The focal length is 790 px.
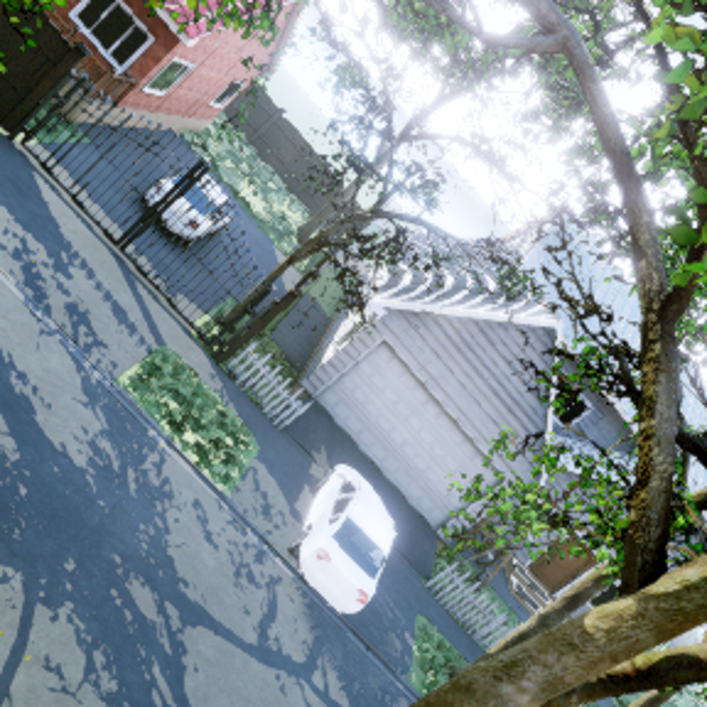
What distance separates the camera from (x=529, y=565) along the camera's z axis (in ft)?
87.5

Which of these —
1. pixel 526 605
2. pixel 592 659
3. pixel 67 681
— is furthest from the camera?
pixel 526 605

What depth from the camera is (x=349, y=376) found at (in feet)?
67.4

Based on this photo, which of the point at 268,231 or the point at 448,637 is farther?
the point at 268,231

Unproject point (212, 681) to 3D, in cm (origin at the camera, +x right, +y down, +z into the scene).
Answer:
(-198, 470, 1116)

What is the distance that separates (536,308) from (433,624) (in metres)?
8.52

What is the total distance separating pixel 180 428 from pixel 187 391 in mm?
1340

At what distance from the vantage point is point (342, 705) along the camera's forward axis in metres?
13.3

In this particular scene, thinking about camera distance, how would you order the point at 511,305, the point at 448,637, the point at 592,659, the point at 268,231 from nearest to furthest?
the point at 592,659 < the point at 448,637 < the point at 511,305 < the point at 268,231

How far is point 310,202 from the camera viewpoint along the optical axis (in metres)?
40.5

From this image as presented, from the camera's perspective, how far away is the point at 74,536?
11025 mm

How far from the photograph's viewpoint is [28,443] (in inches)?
457

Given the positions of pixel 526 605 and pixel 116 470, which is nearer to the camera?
pixel 116 470

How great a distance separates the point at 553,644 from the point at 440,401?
15144 mm

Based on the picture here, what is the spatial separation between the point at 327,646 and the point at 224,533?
9.27 ft

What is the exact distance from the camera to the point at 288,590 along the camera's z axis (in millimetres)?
14533

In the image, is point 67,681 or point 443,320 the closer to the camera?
point 67,681

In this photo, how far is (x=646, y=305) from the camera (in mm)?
5900

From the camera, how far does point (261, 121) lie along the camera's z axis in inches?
1567

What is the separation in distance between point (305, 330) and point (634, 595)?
21.4 m

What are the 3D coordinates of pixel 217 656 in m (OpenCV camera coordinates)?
(-1.98, 4.52, 11.61)

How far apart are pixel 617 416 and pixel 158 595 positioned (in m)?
20.8

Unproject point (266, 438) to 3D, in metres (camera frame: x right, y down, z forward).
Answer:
(-1.93, 1.99, 18.07)
